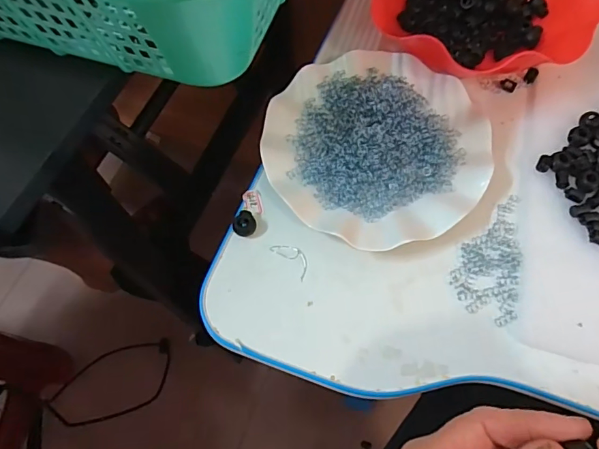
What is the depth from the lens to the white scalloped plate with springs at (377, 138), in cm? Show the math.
Opposite edges: (260, 149), (492, 149)
Real size across the view ≈ 19.2 cm
Size in the image = 492 − 260 = 232 px
Focal length ≈ 450 px
Depth = focal length × real size ÷ size in the image = 450 × 19.2 ÷ 232 = 37.2 cm
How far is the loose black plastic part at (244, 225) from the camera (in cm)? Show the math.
Opposite edges: (244, 210), (244, 237)
Real size across the view ≈ 2.1 cm
Size in the image = 237 − 210 = 27 px
Depth = focal length × real size ÷ size in the image = 450 × 2.1 ÷ 27 = 35.0 cm
